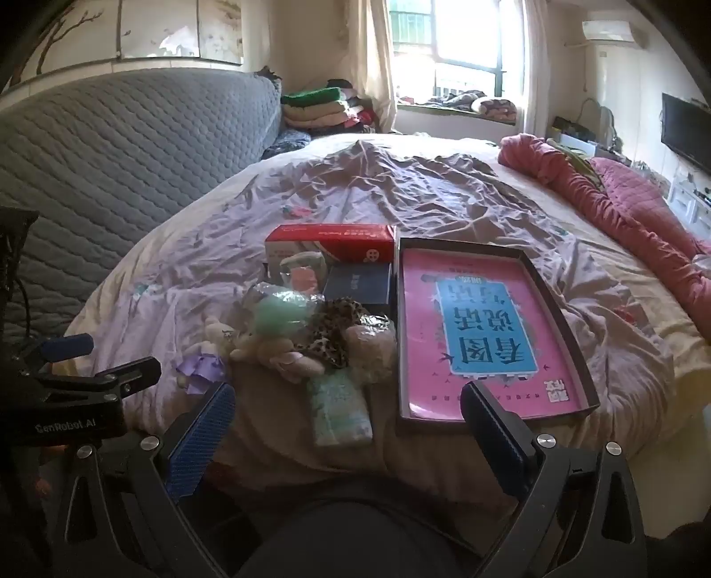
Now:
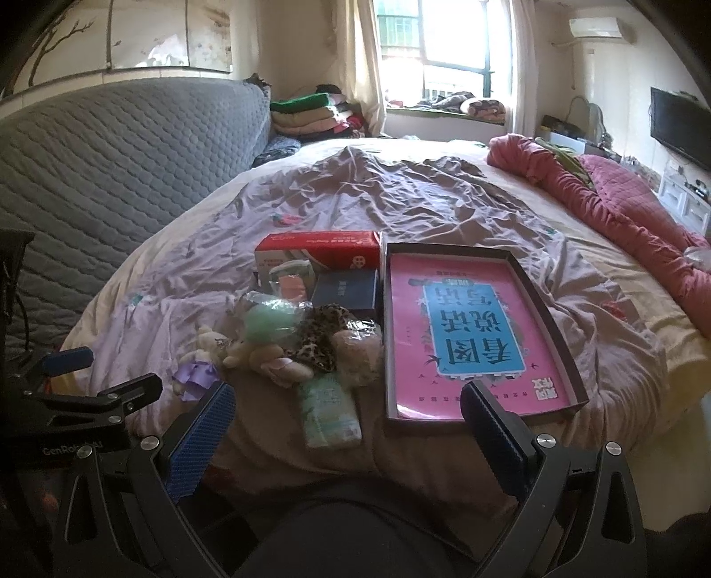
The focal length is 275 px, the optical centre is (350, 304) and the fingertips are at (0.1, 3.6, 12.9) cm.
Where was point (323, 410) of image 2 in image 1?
[334, 407]
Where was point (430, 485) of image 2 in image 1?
[440, 485]
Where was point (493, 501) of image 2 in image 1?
[502, 501]
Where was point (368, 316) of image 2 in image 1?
[381, 311]
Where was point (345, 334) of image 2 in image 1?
[358, 329]
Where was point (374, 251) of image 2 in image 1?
[388, 245]
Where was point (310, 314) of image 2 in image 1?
[322, 307]
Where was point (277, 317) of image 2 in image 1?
[288, 310]
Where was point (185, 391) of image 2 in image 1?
[189, 384]
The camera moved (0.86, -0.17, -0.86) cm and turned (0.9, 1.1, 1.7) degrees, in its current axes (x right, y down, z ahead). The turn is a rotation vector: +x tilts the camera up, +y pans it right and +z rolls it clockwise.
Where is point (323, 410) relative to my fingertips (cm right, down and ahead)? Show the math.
Same point in image 1: (334, 407)
Lens distortion: small
Without the rotation = (334, 407) rotated by (-0.9, -1.1, -1.7) degrees = (332, 413)
Shift in x = 332 - 323 = 9 px, too small to triangulate
Depth ~ 23.8 cm
Right of the camera ~ -2.4 cm
Down from the camera ~ 9.7 cm
From the fingertips = (right, down, depth) - fingertips = (-2.4, 9.7, 23.8) - (0.1, 3.6, 12.9) = (-2.5, 6.1, 10.9) cm
Would closing now pinch that exact spot? no
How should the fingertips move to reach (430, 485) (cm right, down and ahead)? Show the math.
Same point in image 1: (440, 485)
Lens distortion: too large to triangulate
Depth ~ 22.1 cm
Right of the camera ~ 7.9 cm
Down from the camera ~ 17.9 cm
From the fingertips = (right, down, depth) - fingertips = (7.9, 17.9, 22.1) - (0.1, 3.6, 12.9) = (7.8, 14.3, 9.2) cm
Would closing now pinch that exact spot? no
